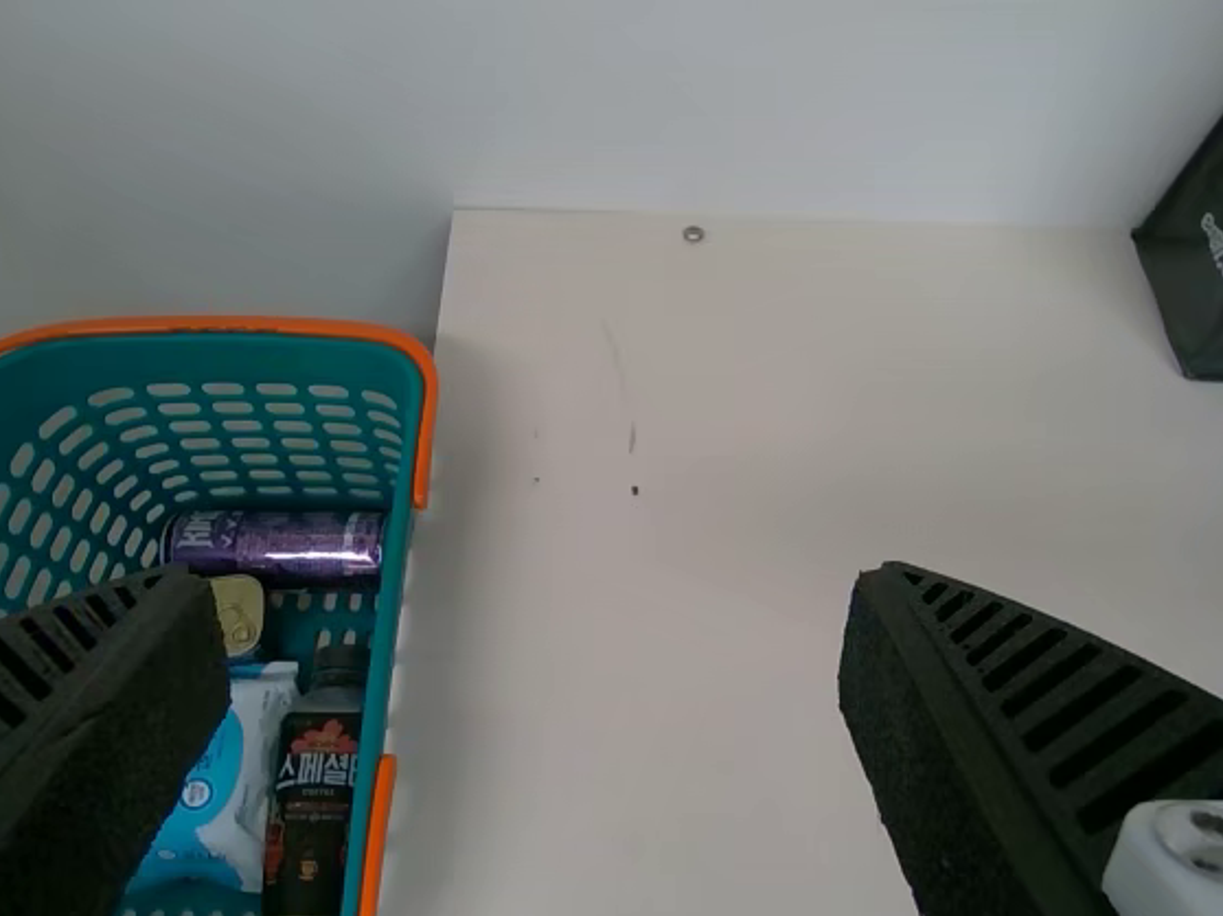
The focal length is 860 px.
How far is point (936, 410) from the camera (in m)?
0.535
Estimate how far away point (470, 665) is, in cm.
45.6
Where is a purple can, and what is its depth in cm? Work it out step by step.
Location: (279, 544)
Opposite edges: (273, 511), (273, 577)
Size in the image = 577 - 511 = 66 px
Actual size ≈ 4.5 cm
Distance = focal length × actual size / size in the image = 860 × 4.5 / 66 = 58.6 cm
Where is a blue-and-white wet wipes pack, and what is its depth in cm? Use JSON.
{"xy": [224, 800], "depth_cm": 50.2}
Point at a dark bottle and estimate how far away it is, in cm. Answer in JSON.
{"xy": [314, 800], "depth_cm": 49.0}
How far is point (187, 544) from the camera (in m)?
0.575
